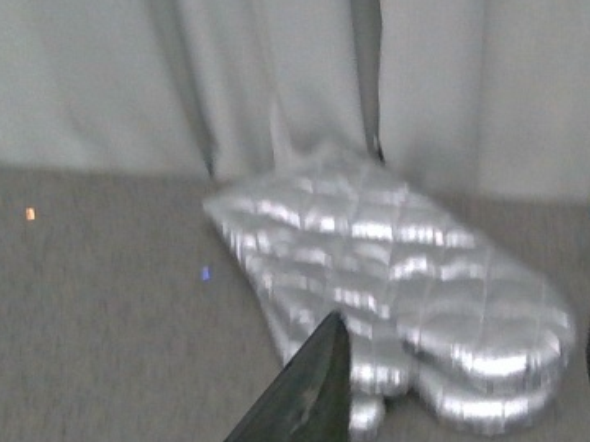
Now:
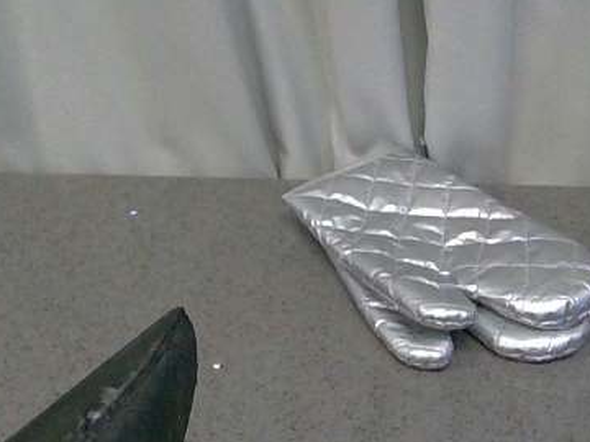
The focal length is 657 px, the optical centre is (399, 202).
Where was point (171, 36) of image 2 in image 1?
[75, 6]
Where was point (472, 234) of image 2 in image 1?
[423, 264]
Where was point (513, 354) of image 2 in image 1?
[458, 426]
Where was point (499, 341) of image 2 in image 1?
[441, 407]
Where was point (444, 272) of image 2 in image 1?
[384, 315]
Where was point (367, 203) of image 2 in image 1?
[302, 220]
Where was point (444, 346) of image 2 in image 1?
[372, 414]
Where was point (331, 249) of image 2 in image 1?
[251, 278]
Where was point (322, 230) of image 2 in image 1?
[242, 253]
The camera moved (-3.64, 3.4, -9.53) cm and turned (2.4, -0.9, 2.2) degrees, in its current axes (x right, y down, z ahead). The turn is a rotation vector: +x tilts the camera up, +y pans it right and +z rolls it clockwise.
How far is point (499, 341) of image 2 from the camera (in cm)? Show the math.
Same point in image 1: (441, 407)
Lens distortion: small
Corrected for the turn = (441, 407) rotated by (-2.4, 0.9, -2.2) degrees = (461, 436)
Parallax in y = 436 - 341 = 95 px
Pixels from centre = 436 - 202 = 234 px
Depth = (focal length × move down - pixels from centre × move ahead) / parallax = (657 × 3.4 - 234 × (-9.53)) / 95 = (2233.8 - (-2230.02)) / 95 = 4463.82 / 95 = 47.0 cm
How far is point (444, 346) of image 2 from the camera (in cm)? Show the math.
Same point in image 1: (372, 414)
Lens distortion: small
Corrected for the turn = (372, 414) rotated by (-2.4, 0.9, -2.2) degrees = (391, 445)
Parallax in y = 445 - 346 = 99 px
Pixels from centre = 445 - 202 = 243 px
Depth = (focal length × move down - pixels from centre × move ahead) / parallax = (657 × 3.4 - 243 × (-9.53)) / 99 = (2233.8 - (-2315.79)) / 99 = 4549.59 / 99 = 46.0 cm
